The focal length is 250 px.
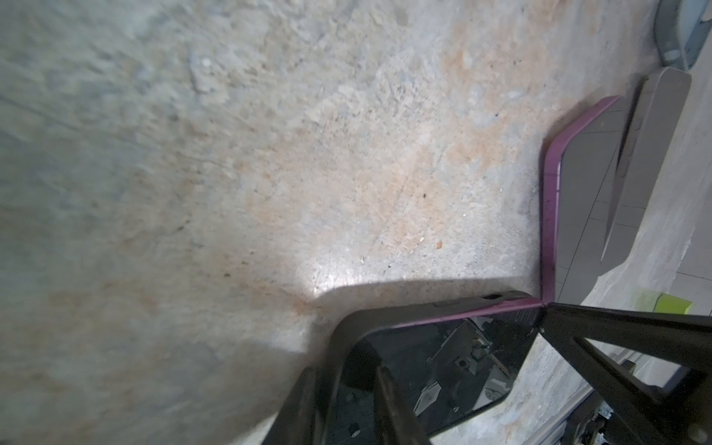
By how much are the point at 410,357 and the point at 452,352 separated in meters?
0.026

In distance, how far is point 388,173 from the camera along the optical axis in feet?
0.298

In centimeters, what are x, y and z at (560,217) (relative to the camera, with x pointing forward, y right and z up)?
(14.4, 12.6, 1.1)

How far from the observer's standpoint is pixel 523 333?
0.145 meters

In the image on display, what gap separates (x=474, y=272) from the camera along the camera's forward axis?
0.435 feet

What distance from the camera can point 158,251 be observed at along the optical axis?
0.206ft

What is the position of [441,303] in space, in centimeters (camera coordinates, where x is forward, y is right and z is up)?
(11.7, 4.6, -2.9)

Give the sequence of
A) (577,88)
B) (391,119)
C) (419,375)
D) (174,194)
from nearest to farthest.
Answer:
1. (174,194)
2. (391,119)
3. (419,375)
4. (577,88)

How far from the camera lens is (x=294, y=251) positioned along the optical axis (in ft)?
0.264

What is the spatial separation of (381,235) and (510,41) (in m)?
0.095

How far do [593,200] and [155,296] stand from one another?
0.771 ft

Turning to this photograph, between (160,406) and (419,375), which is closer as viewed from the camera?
(160,406)

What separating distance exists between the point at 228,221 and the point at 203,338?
3.3 cm

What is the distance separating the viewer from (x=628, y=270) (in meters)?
0.277

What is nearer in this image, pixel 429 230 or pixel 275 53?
pixel 275 53

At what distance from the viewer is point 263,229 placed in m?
0.074

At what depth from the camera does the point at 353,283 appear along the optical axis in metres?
0.095
